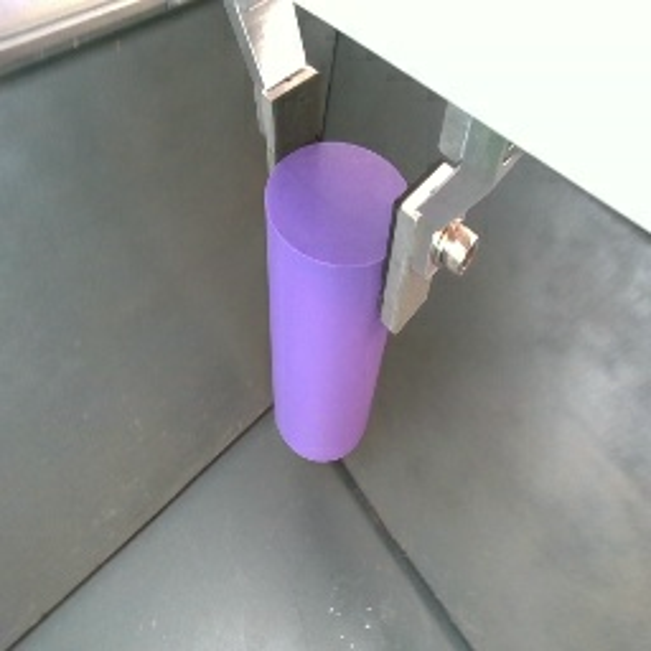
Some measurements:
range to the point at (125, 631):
247 mm.
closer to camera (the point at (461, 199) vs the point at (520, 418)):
The point at (461, 199).
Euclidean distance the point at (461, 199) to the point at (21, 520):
270 mm.
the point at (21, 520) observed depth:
232 mm.
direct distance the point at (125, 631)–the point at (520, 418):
262 mm.
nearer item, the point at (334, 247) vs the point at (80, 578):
The point at (334, 247).
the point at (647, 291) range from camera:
209 mm.
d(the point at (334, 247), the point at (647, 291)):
186 mm.
